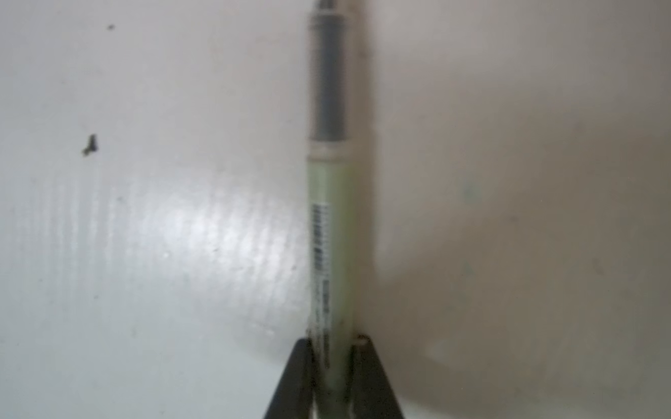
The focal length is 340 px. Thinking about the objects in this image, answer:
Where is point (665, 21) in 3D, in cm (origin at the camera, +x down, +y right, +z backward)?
(-3.7, 6.8, -6.7)

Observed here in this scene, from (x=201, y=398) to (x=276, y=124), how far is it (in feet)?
0.285

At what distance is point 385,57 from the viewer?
0.250ft

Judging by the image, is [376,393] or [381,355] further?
[381,355]

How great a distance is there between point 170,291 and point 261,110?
0.060 metres

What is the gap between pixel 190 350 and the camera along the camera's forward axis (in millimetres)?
111

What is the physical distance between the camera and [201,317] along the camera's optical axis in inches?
4.20

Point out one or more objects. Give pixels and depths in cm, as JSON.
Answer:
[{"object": "green pen", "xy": [331, 237], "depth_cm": 8.5}, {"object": "counter", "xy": [45, 237], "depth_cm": 10.6}]

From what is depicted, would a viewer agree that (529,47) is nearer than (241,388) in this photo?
Yes

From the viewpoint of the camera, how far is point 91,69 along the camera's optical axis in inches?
3.41

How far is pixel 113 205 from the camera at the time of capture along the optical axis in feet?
0.324

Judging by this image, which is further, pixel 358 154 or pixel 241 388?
pixel 241 388

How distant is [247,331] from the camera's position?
0.106 metres

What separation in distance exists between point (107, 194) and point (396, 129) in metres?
0.084

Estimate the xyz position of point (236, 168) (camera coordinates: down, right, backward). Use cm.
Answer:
(-1.1, -2.6, -9.0)

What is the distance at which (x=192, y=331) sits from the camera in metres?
0.109

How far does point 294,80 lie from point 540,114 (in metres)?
0.058

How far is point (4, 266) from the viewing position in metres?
0.112
